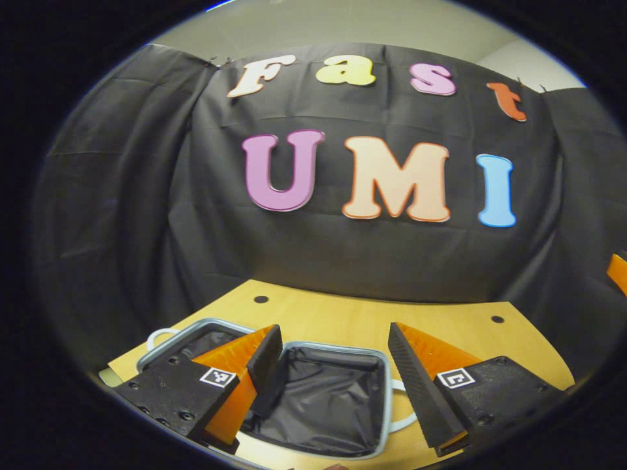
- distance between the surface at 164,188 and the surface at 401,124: 0.96 metres
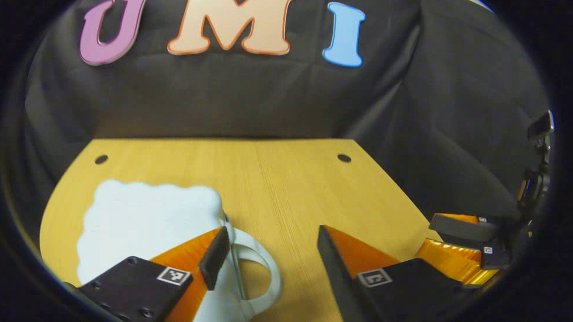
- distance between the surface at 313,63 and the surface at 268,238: 0.56 metres
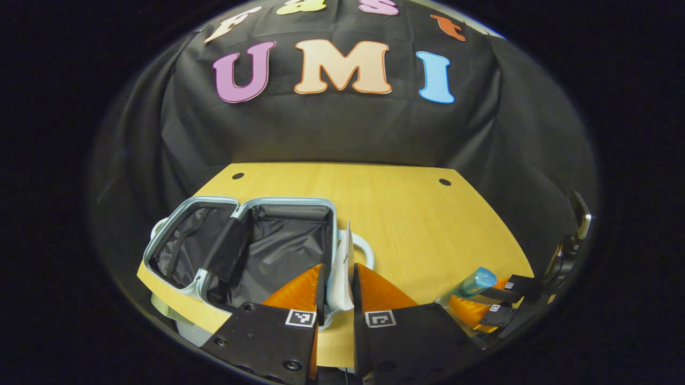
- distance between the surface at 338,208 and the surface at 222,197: 0.33 metres
